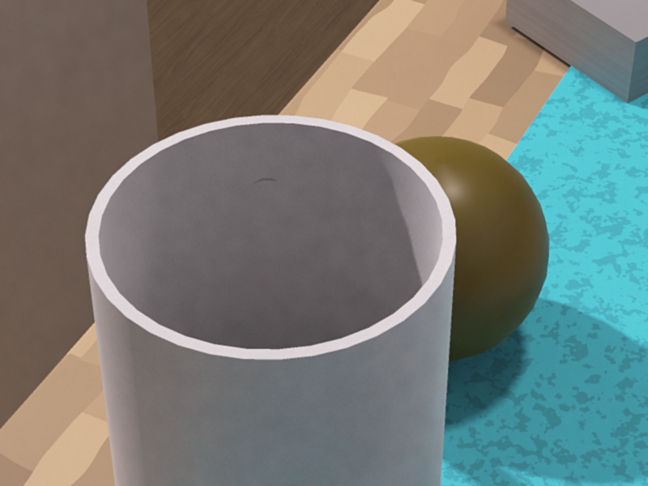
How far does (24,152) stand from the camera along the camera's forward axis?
1.530 m

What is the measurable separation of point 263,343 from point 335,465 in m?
0.091

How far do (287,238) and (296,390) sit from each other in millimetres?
86

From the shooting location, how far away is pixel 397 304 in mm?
456

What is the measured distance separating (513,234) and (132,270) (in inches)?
4.53

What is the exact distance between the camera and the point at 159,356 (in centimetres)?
38.3

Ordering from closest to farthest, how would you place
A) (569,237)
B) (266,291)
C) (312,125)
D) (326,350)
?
(326,350)
(312,125)
(266,291)
(569,237)

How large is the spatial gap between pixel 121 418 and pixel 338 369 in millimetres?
63

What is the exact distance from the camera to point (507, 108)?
629 mm

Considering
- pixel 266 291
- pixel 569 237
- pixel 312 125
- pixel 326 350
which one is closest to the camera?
pixel 326 350

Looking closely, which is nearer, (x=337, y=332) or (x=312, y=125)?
(x=312, y=125)

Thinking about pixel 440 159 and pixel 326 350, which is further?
pixel 440 159

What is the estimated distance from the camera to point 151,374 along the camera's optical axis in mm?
390

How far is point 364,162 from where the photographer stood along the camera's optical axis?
435mm

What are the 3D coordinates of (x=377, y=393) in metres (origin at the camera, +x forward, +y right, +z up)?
(0.391, 0.012, -0.033)

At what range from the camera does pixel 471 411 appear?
1.691ft

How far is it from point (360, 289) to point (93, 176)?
1199 millimetres

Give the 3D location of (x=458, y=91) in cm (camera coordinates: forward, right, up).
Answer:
(63.6, 4.9, 5.5)

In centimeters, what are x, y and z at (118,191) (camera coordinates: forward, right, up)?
(41.8, -4.9, 1.2)

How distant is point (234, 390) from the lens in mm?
381

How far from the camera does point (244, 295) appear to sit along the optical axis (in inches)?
18.62

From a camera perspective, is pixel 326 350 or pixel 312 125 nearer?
pixel 326 350

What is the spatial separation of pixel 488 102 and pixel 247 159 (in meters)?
0.207
